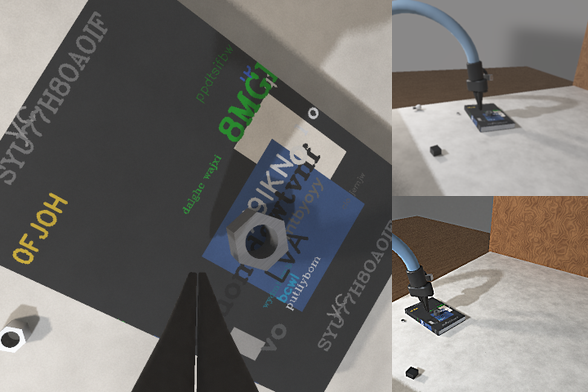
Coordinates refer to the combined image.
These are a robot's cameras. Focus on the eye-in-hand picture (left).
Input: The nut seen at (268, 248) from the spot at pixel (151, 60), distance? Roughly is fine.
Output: roughly 0.11 m
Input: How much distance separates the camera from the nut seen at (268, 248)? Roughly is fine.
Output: roughly 0.13 m
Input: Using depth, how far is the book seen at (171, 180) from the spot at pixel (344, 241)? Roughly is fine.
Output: roughly 0.10 m
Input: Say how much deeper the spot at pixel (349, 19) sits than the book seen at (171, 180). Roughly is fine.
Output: roughly 0.03 m
